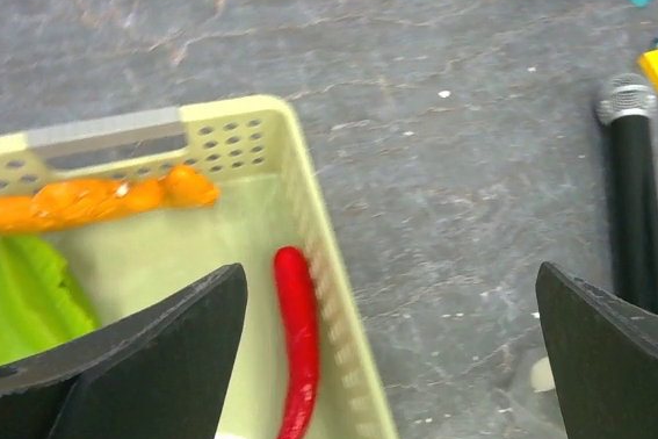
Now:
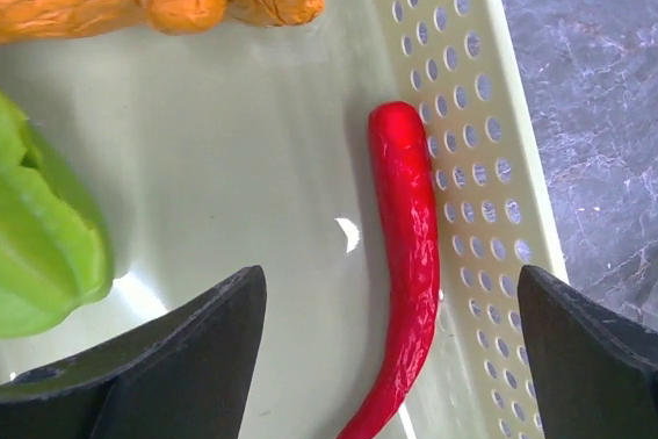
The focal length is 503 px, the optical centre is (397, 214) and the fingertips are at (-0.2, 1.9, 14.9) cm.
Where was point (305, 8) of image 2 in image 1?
[204, 196]
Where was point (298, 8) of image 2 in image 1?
[202, 196]
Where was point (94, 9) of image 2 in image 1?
[105, 206]
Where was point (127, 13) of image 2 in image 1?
[122, 207]
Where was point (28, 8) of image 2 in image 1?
[72, 208]
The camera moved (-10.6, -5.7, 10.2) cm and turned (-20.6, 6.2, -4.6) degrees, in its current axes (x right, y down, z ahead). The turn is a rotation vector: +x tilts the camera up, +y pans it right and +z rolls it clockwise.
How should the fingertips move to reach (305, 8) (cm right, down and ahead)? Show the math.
Same point in image 1: (204, 196)
Lens distortion: small
Corrected for the turn = (204, 196) rotated by (20.6, -6.2, 4.6) degrees = (127, -23)
Shift in x = 127 - 305 = -178 px
Pixels from centre = 127 - 397 = -270 px
Depth = (focal length * move right - pixels from centre * move ahead) / shift = (503 * (-10.6) - (-270) * 10.2) / (-178) = (-5331.8 - (-2754)) / (-178) = -2577.8 / (-178) = 14.5 cm
Right of the camera = (x - centre x) * depth / focal length = (305 - 397) * 14.5 / 503 = -2.7 cm
Down from the camera = (y - centre y) * depth / focal length = (8 - 214) * 14.5 / 503 = -5.9 cm
Offset = (right, down, depth) - fingertips = (-2.7, -5.9, 14.5) - (-0.2, 1.9, 14.9) = (-2.5, -7.8, -0.4) cm
Between the fingers? no
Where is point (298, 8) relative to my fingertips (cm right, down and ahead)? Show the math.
Same point in image 1: (202, 196)
Lens distortion: small
Corrected for the turn = (202, 196) rotated by (20.6, -6.2, 4.6) degrees = (125, -23)
Shift in x = 125 - 298 = -173 px
Pixels from centre = 125 - 397 = -272 px
Depth = (focal length * move right - pixels from centre * move ahead) / shift = (503 * (-10.6) - (-272) * 10.2) / (-173) = (-5331.8 - (-2774.4)) / (-173) = -2557.4 / (-173) = 14.8 cm
Right of the camera = (x - centre x) * depth / focal length = (298 - 397) * 14.8 / 503 = -2.9 cm
Down from the camera = (y - centre y) * depth / focal length = (8 - 214) * 14.8 / 503 = -6.1 cm
Offset = (right, down, depth) - fingertips = (-2.9, -6.1, 14.8) - (-0.2, 1.9, 14.9) = (-2.7, -8.0, -0.1) cm
Between the fingers? no
